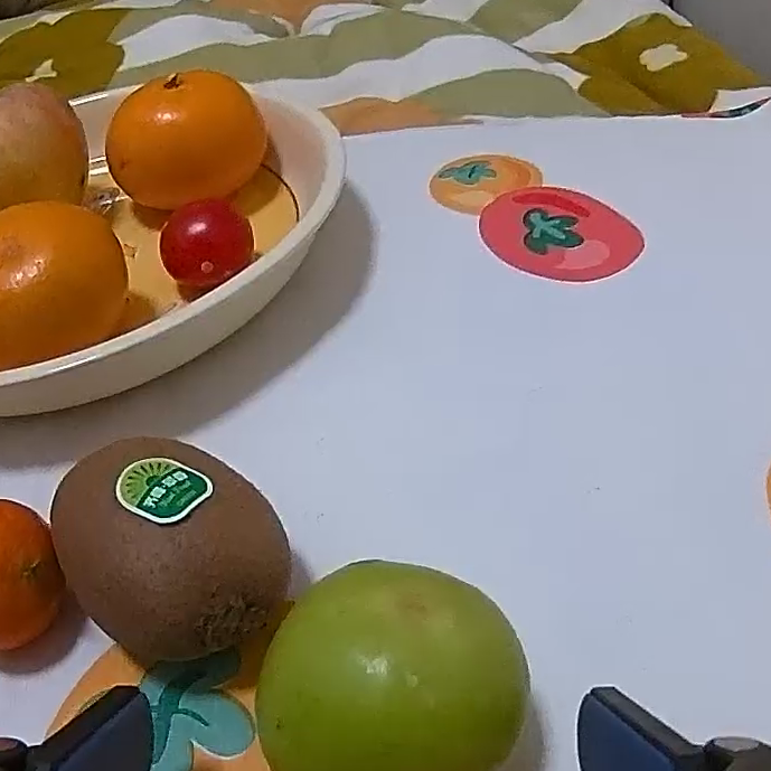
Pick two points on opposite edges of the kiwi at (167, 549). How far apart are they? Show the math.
True span ≈ 4.7 cm
Edge pixels: (99, 626), (237, 472)
Apparent span = sqrt((237 - 99)^2 + (626 - 472)^2) = 207 px
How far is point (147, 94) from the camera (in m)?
0.282
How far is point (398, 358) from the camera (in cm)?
25.3
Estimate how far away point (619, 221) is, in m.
0.292
